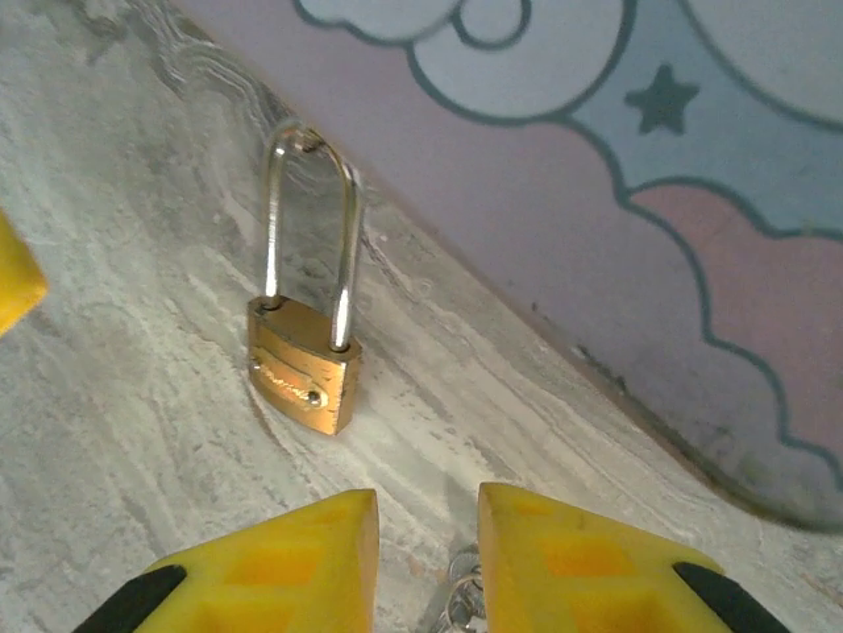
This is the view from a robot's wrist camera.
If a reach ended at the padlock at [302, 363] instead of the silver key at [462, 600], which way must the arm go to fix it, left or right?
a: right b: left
a
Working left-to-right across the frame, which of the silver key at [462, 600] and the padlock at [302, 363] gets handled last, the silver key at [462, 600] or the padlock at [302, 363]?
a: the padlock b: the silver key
b
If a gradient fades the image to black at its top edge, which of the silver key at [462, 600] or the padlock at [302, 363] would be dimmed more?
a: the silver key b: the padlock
b
